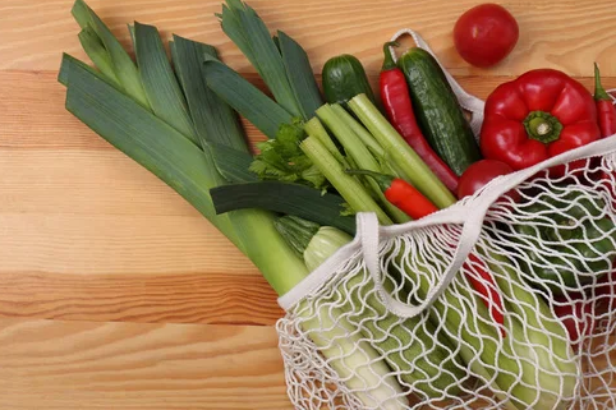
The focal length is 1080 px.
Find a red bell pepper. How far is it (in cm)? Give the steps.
Location: (537, 118)
Opposite edges: (481, 137), (593, 100)
Apparent size = sqrt((593 - 481)**2 + (137 - 100)**2) = 118 px
Physical size ~ 9.7 cm
Distance from the camera = focal length * physical size / apparent size = 1080 * 9.7 / 118 = 88.8 cm
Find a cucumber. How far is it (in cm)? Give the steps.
Location: (438, 110)
Opposite edges: (409, 50), (465, 169)
Apparent size = sqrt((465 - 409)**2 + (169 - 50)**2) = 132 px
Physical size ~ 11.0 cm
Distance from the camera = focal length * physical size / apparent size = 1080 * 11.0 / 132 = 90.0 cm
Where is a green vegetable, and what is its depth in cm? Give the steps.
Location: (178, 166)
Opposite edges: (63, 64), (300, 279)
Apparent size = sqrt((300 - 63)**2 + (279 - 64)**2) = 320 px
Physical size ~ 27.0 cm
Distance from the camera = focal length * physical size / apparent size = 1080 * 27.0 / 320 = 91.1 cm
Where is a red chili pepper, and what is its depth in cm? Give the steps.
Location: (424, 208)
Opposite edges: (367, 170), (505, 334)
Apparent size = sqrt((505 - 367)**2 + (334 - 170)**2) = 214 px
Physical size ~ 16.4 cm
Distance from the camera = focal length * physical size / apparent size = 1080 * 16.4 / 214 = 82.8 cm
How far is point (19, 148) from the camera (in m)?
0.967
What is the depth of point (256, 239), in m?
0.884
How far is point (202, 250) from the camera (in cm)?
93.7
